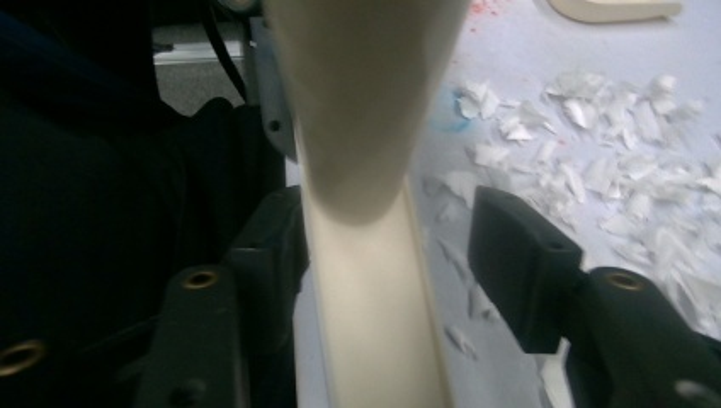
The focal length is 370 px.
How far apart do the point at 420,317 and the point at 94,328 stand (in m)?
0.180

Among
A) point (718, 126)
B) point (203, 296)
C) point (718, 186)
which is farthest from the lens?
point (718, 126)

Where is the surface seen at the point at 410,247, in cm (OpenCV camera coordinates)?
(1.2, 1.0, 8.5)

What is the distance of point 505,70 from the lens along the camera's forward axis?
0.280 meters

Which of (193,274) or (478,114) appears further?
(478,114)

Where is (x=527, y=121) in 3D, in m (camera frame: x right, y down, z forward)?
(0.115, -0.056, 0.251)

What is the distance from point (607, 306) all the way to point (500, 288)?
0.028 meters

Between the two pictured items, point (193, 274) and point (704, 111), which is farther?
point (704, 111)

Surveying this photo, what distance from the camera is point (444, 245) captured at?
20.5cm

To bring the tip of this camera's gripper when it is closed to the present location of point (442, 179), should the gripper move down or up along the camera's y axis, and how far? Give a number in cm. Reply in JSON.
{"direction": "up", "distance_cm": 2.1}

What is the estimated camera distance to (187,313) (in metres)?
0.062

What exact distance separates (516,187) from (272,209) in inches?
7.02

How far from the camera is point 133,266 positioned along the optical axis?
203 mm

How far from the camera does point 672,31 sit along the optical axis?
12.21 inches

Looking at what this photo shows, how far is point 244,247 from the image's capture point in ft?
0.246

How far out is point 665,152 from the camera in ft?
0.799

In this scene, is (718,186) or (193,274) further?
(718,186)

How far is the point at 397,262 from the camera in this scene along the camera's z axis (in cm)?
8.2

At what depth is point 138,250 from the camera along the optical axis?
20.9cm

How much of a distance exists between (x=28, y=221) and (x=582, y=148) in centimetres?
31.5

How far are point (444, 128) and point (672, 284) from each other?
15.5cm

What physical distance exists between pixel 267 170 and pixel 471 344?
0.198 m

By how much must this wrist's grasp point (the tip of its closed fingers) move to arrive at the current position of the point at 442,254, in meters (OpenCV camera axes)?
(0.037, 0.021, 0.091)

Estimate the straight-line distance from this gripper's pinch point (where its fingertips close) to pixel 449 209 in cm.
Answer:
11.3

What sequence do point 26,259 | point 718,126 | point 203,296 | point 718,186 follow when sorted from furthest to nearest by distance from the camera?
1. point 718,126
2. point 718,186
3. point 26,259
4. point 203,296

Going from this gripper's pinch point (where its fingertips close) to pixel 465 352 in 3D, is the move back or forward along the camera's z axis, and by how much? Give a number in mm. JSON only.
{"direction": "forward", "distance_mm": 66}

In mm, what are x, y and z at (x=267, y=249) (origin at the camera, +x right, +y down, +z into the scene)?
(-19, 9, 75)
